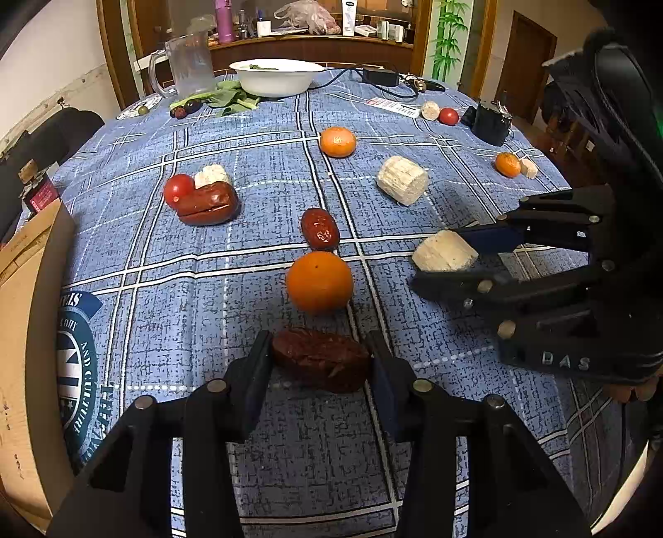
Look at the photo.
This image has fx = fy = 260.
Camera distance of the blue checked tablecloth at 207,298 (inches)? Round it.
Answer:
about 6 inches
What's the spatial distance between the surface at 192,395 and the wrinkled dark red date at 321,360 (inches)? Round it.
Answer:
about 2 inches
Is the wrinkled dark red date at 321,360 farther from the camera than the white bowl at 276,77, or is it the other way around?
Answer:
the white bowl
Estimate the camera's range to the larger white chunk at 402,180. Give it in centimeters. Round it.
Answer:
about 17 centimeters
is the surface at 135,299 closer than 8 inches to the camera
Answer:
yes
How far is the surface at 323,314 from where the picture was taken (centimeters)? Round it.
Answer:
about 14 centimeters
